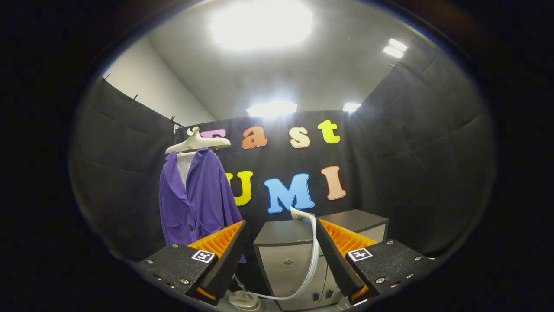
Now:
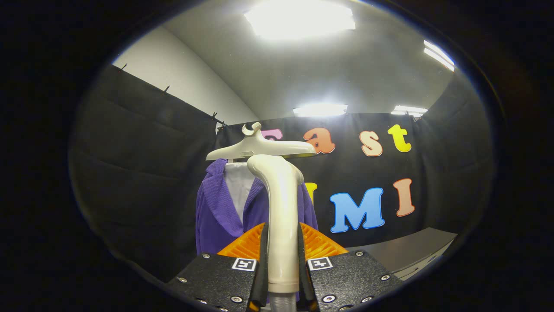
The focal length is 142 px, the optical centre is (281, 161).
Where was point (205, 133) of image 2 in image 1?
[165, 134]
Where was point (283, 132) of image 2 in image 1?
[226, 131]
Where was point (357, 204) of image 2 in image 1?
[287, 188]
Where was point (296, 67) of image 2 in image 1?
[249, 71]
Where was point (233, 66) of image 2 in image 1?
[193, 71]
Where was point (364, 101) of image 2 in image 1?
[314, 101]
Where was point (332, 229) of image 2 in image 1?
[269, 210]
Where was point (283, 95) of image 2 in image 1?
[237, 97]
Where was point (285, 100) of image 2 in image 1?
[236, 102]
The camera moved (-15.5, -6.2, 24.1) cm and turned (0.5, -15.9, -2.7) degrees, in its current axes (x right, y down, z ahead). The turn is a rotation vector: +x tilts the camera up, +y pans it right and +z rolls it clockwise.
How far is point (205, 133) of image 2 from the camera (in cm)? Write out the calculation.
Match in image 1: (165, 134)
Lens distortion: too large to triangulate
Depth by eye ≈ 112.5 cm
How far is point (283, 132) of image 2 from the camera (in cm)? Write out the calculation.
Match in image 1: (226, 131)
Lens distortion: too large to triangulate
Depth by eye ≈ 109.3 cm
